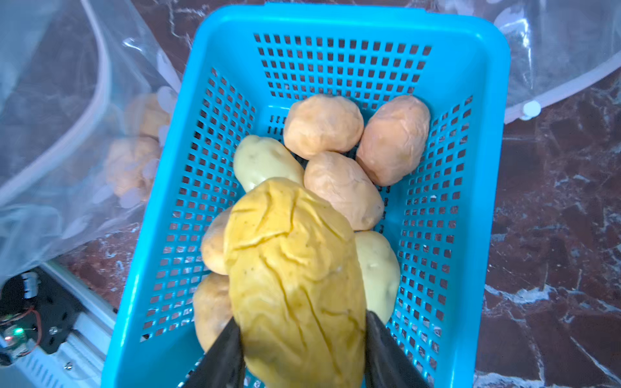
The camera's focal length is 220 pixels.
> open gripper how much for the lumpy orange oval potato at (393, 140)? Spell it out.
Six centimetres
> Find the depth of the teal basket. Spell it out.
Twenty-three centimetres
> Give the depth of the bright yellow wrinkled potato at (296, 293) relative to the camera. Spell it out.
Seven centimetres
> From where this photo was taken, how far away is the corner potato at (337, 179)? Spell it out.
Twenty-one centimetres
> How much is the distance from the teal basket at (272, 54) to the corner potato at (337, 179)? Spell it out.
Fifteen centimetres
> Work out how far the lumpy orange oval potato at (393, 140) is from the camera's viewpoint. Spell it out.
Twenty-one centimetres
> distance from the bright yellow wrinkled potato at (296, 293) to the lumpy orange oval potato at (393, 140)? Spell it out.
Eighteen centimetres
